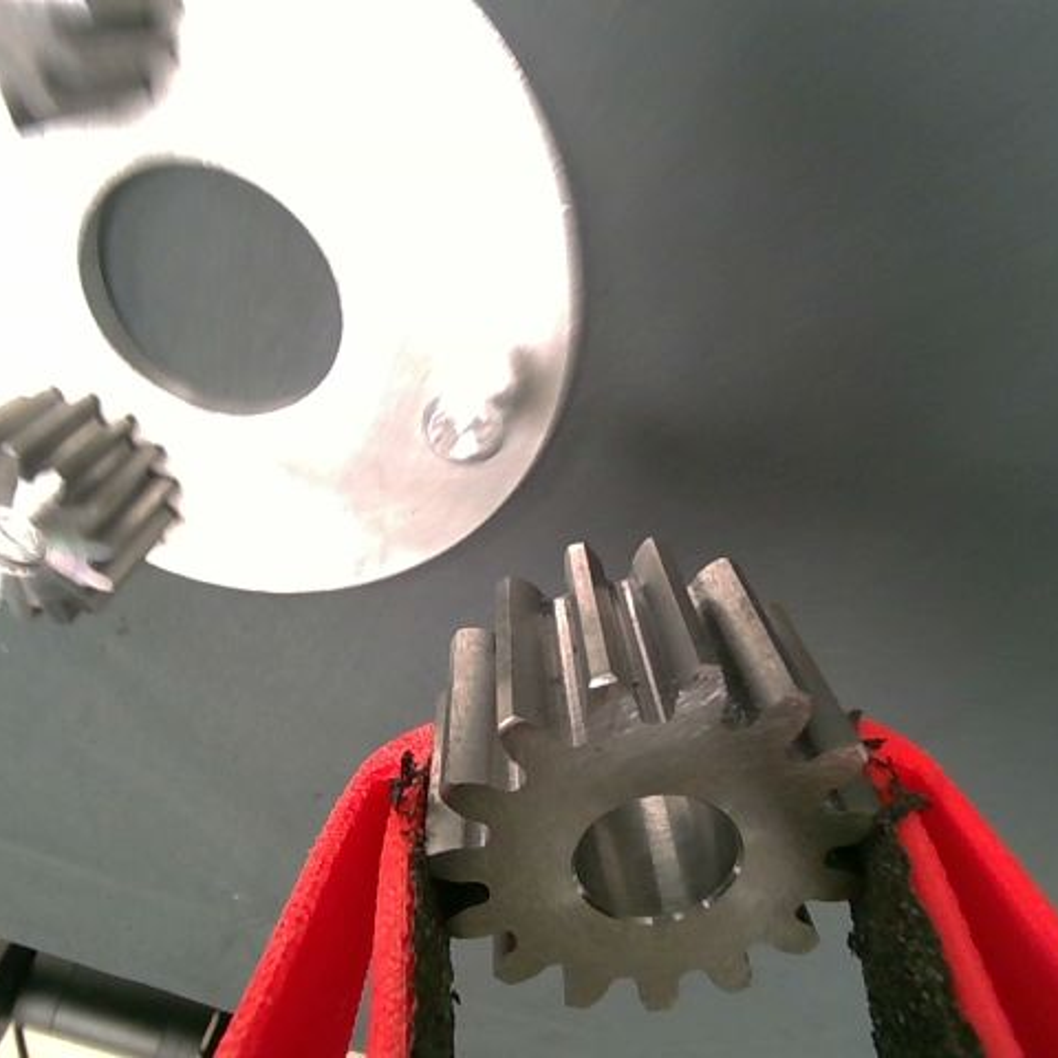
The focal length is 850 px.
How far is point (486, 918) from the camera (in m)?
0.08
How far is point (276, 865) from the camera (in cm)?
26.9
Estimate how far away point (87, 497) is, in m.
0.16
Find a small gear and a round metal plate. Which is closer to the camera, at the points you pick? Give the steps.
Small gear: pixel (651, 783), depth ~ 7.5 cm
Round metal plate: pixel (382, 115), depth ~ 14.3 cm
Compare the depths: 7.5 < 14.3
Closer: small gear
